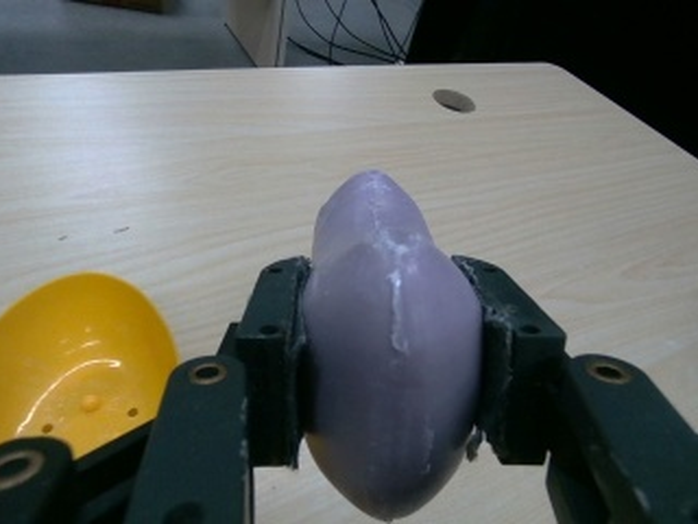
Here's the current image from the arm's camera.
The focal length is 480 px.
Q: Looking at this photo, what's the depth of the glossy yellow shell?
A: Approximately 202 mm
Q: How far back from the lens is the spot at (221,291)?
A: Approximately 277 mm
